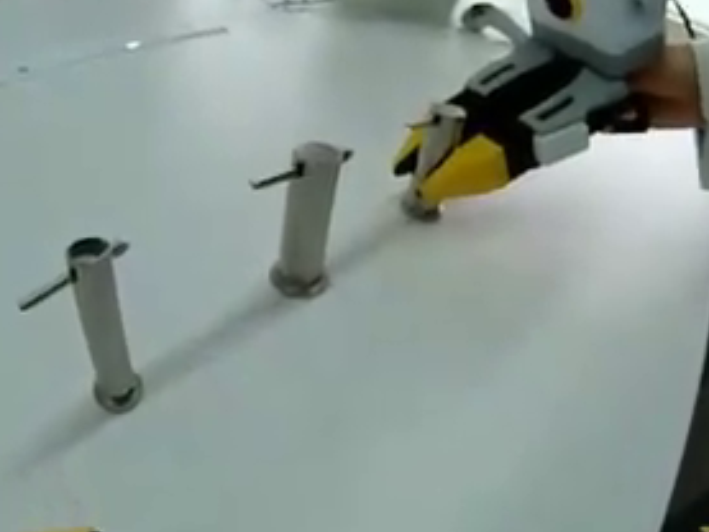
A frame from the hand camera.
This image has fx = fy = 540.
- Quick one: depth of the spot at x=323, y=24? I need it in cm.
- 69.1cm
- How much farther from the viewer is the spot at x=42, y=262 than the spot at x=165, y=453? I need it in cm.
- 6.3cm
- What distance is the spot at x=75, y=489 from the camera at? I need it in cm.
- 14.7cm
